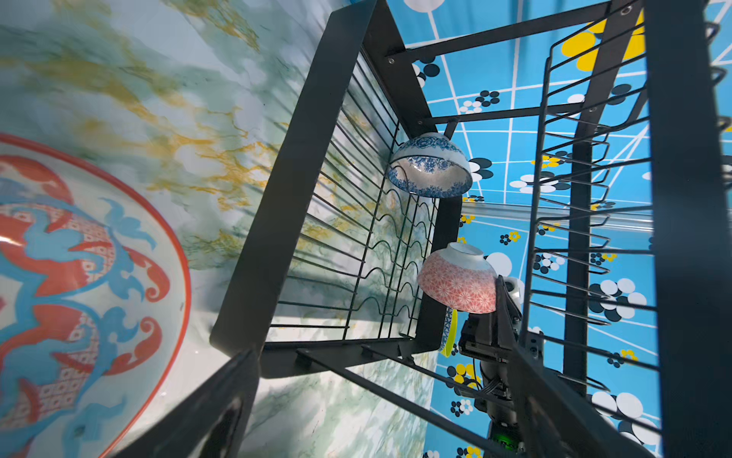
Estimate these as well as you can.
The approach depth from the fingertips to the blue-and-white bowl at column 428, row 169 is about 306 millimetres.
Only counting the approach direction, the coral-patterned bowl at column 95, row 282 is forward of the fingertip plane by 34 millimetres.
The side offset from the fingertips to the pink patterned bowl at column 456, row 277 works out to 102 millimetres to the right.
To line the gripper up with the coral-patterned bowl at column 95, row 282, it should move 135 millimetres to the left and 6 millimetres up.
I need to move sideways to line up with the blue-and-white bowl at column 428, row 169, and the move is 75 millimetres to the right.
Depth-wise, along the approach, the pink patterned bowl at column 456, row 277 lies in front of the fingers by 202 millimetres.
